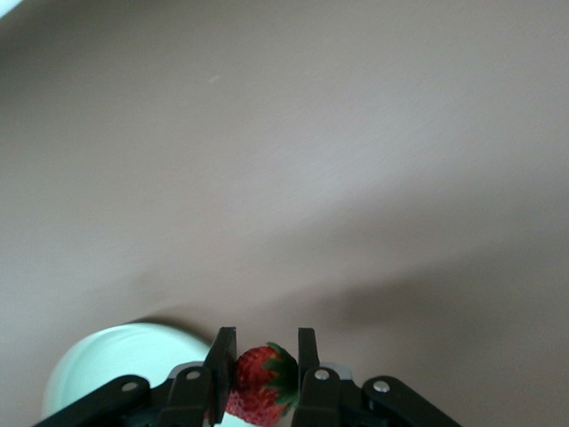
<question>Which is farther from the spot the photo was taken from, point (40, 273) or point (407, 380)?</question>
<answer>point (40, 273)</answer>
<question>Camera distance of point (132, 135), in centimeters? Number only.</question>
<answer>29.7</answer>
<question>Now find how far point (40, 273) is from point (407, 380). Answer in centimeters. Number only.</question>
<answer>34.6</answer>
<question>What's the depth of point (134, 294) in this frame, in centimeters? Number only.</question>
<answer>30.8</answer>
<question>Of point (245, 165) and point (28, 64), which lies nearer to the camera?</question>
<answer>point (245, 165)</answer>
